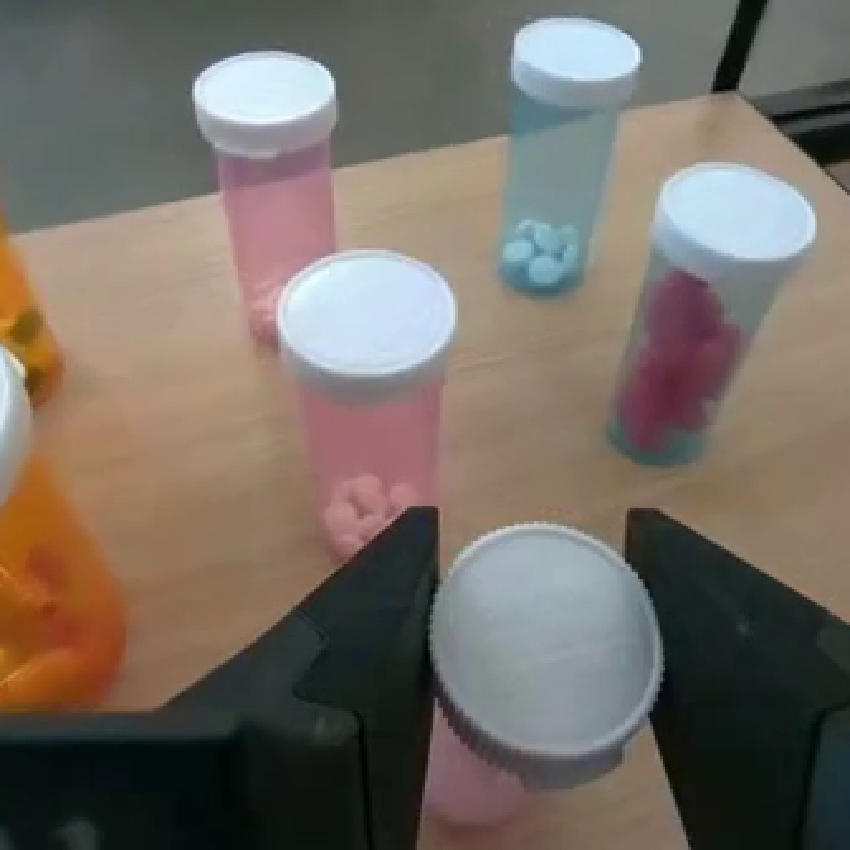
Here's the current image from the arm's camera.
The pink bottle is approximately 2.4 centimetres in width.
